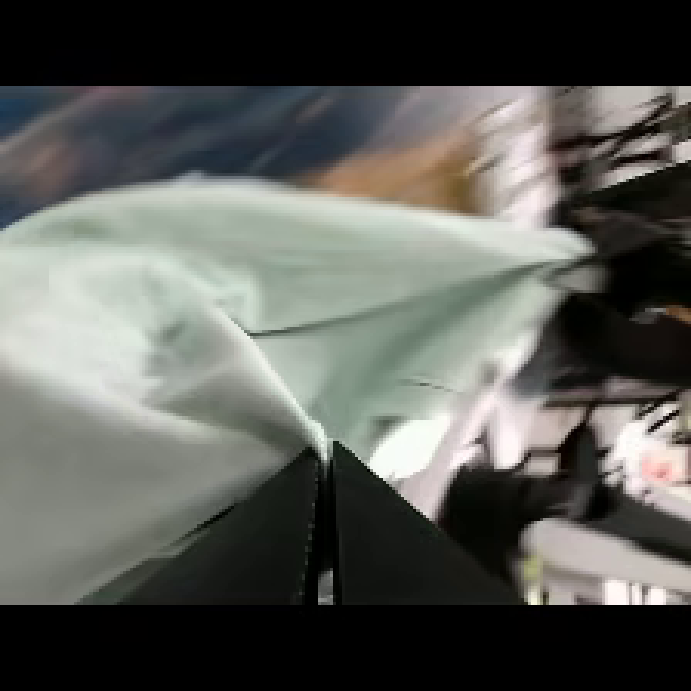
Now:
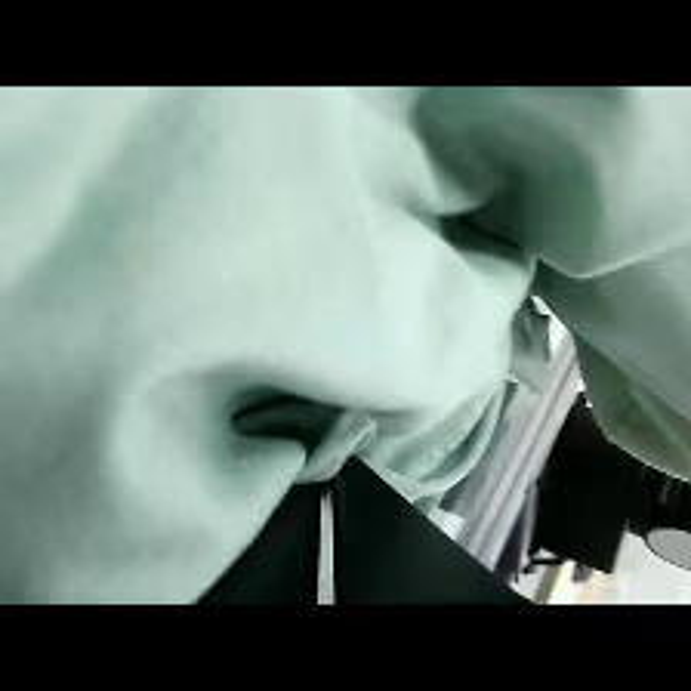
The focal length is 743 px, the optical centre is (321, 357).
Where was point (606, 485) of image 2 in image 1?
[498, 509]
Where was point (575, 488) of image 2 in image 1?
[479, 519]
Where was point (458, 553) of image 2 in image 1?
on the gripper
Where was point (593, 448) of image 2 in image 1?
[483, 484]
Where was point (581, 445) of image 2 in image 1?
[475, 484]
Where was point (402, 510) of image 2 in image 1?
on the gripper
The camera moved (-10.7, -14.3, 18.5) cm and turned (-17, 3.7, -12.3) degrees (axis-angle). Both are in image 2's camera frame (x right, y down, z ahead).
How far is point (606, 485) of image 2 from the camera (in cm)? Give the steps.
In image 1: (498, 509)
Lens distortion: small
With the camera's turn undone = (498, 509) rotated by (17, -3.7, 12.3) degrees = (433, 315)
Disparity in x = 433 − 606 = -173 px
Pixels from centre = 433 − 321 = 112 px
Depth = (focal length × move right − pixels from centre × move ahead) / disparity = (743 × (-10.7) − 112 × 18.5) / (-173) = (-7950.1 − 2072) / (-173) = -10022.1 / (-173) = 57.9 cm
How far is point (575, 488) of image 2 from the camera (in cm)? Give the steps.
In image 1: (479, 519)
Lens distortion: small
With the camera's turn undone = (479, 519) rotated by (17, -3.7, 12.3) degrees = (413, 321)
Disparity in y = 321 − 488 = -167 px
Pixels from centre = 321 − 357 = -36 px
Depth = (focal length × move down − pixels from centre × move ahead) / disparity = (743 × (-14.3) − (-36) × 18.5) / (-167) = (-10624.9 − (-666)) / (-167) = -9958.9 / (-167) = 59.6 cm
